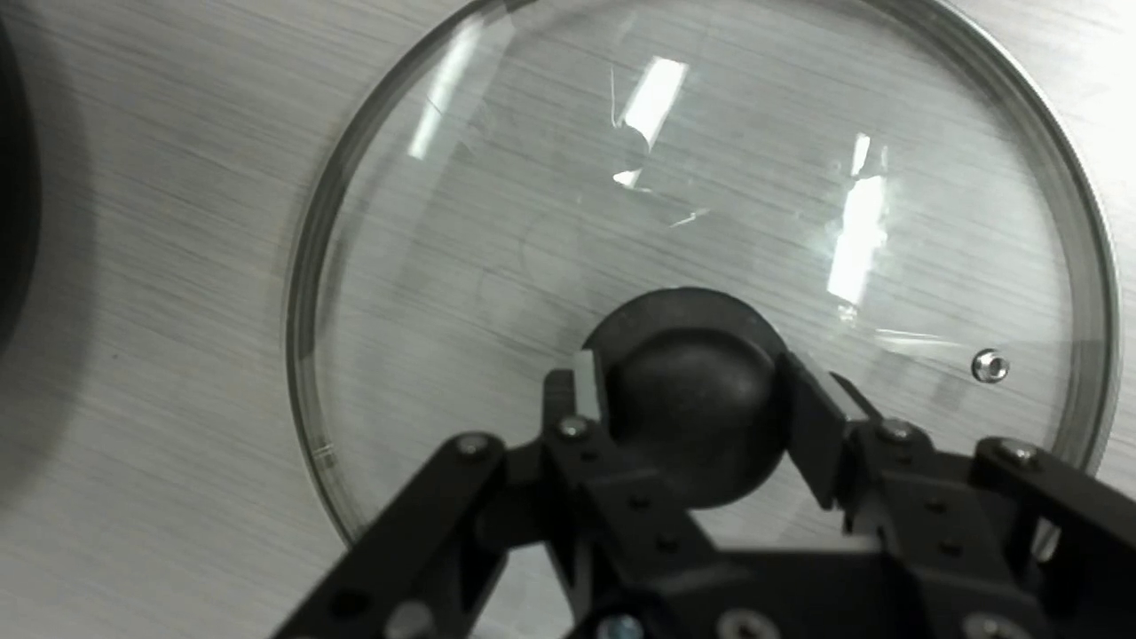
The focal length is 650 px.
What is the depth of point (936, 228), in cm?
19.6
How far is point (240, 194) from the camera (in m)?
0.228
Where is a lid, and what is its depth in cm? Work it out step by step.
Pixel: (794, 153)
Edges: (291, 281), (1096, 205)
Apparent span = sqrt((1096 - 291)^2 + (281 - 205)^2) = 809 px
Actual span: about 24.6 cm
Depth = focal length * actual span / apparent span = 650 * 24.6 / 809 = 19.8 cm
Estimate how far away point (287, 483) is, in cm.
24.7
